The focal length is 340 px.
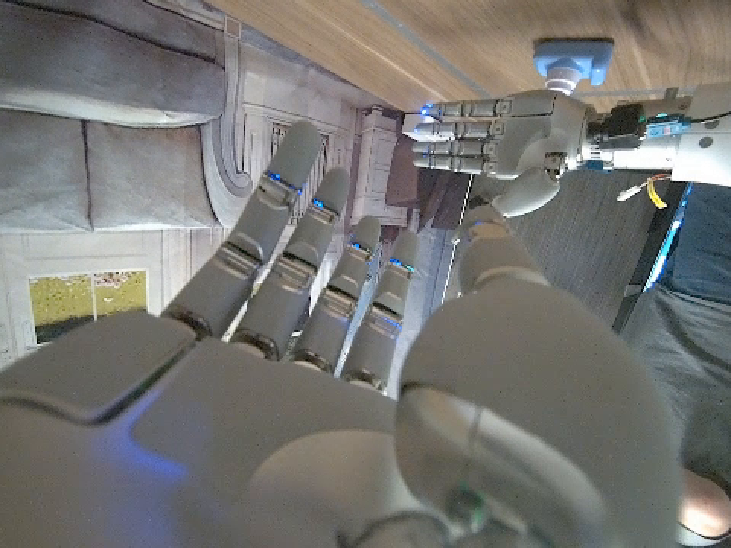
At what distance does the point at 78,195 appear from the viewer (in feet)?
1.621

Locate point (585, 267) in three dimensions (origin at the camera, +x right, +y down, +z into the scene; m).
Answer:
(1.231, -0.032, 1.912)

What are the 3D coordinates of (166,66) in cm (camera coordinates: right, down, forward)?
(-31.3, -30.1, 53.8)

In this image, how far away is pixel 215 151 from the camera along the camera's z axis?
0.617 meters

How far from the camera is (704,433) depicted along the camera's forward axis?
2.961 feet

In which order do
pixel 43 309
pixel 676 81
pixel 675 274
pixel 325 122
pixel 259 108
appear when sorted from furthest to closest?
pixel 675 274
pixel 325 122
pixel 259 108
pixel 43 309
pixel 676 81

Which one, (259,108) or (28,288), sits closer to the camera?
(28,288)

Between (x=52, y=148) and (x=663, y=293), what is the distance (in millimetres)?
1495

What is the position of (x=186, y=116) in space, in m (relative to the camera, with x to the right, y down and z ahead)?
(-0.298, -0.241, 0.567)

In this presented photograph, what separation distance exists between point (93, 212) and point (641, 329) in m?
1.453

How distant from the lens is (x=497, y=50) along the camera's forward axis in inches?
18.59

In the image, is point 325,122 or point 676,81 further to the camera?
point 325,122

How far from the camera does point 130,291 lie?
0.574 meters

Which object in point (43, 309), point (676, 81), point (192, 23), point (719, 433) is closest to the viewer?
point (676, 81)

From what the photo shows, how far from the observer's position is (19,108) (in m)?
0.446

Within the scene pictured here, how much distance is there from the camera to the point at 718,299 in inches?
36.77

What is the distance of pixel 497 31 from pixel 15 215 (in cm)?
66.9

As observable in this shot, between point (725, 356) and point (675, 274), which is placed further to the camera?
point (675, 274)

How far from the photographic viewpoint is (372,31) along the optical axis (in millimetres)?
512

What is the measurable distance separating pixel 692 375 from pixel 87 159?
1.460 m

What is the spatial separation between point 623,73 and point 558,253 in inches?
60.03

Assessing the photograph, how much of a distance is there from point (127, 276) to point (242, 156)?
284 millimetres

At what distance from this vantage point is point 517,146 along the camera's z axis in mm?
370
